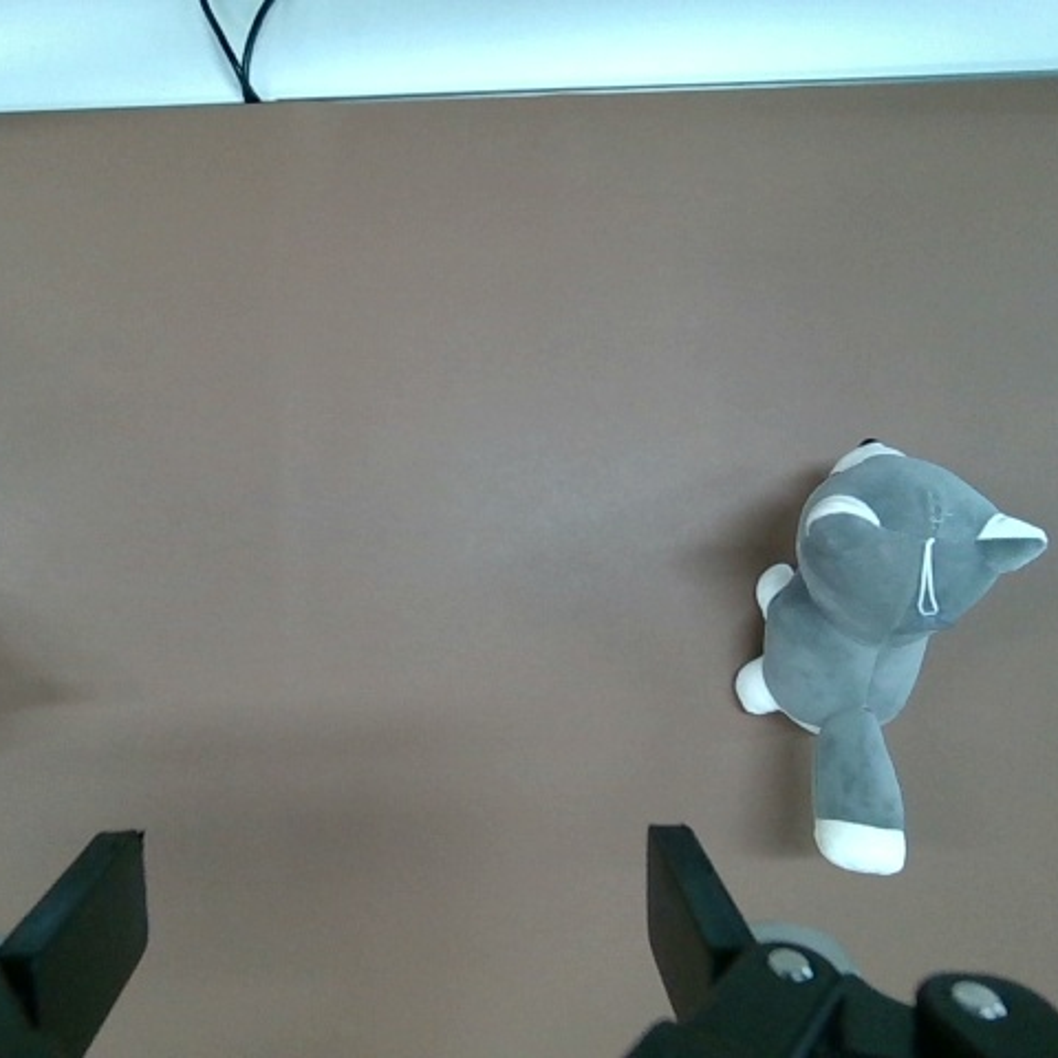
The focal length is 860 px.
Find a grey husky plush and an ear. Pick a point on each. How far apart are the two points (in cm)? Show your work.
Grey husky plush: at (900, 545), depth ≈ 49.4 cm
Ear: at (1008, 541), depth ≈ 48.9 cm
Gap across the image ≈ 6.1 cm
Depth gap = 49.4 - 48.9 = 0.5 cm
Total distance = √(gap across the image² + depth gap²) = √(6.1² + 0.5²) = 6.1 cm
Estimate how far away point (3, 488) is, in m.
0.657
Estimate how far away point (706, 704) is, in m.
0.638
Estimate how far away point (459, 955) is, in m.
0.629
